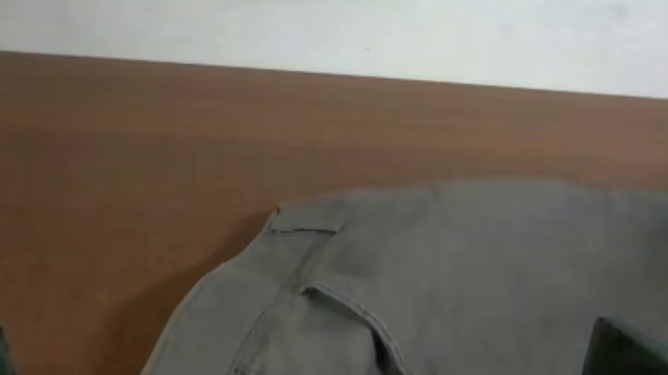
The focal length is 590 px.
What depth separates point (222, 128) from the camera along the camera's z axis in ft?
1.65

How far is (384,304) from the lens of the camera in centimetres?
34.2

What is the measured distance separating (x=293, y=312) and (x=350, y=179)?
164 millimetres

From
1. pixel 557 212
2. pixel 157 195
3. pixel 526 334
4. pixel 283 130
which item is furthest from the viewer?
pixel 283 130

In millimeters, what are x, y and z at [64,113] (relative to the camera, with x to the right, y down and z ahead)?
(-228, -62, 485)

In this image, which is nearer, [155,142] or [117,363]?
[117,363]

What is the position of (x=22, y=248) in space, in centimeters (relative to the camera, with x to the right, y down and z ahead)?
(-18.8, 3.7, 35.1)

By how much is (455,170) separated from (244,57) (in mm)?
252

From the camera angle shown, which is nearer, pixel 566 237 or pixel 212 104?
pixel 566 237

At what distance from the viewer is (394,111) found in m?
0.57

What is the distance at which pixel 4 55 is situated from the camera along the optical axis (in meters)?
0.56

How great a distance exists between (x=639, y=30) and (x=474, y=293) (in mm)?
445

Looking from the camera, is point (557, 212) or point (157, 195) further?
point (557, 212)

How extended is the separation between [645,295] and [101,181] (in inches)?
14.78

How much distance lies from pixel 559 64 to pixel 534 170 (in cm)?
20.0

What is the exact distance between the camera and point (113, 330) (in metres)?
0.31

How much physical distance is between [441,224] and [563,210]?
10.6 cm

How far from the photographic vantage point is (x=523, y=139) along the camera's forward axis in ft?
1.85

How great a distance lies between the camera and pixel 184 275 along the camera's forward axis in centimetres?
35.5

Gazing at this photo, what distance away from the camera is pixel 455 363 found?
12.61 inches

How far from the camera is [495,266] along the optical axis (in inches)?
15.55

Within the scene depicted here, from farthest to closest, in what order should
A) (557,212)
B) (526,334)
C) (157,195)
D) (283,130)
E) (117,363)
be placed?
(283,130) > (557,212) > (157,195) > (526,334) > (117,363)

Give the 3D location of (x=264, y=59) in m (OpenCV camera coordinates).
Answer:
(-0.073, -0.135, 0.610)
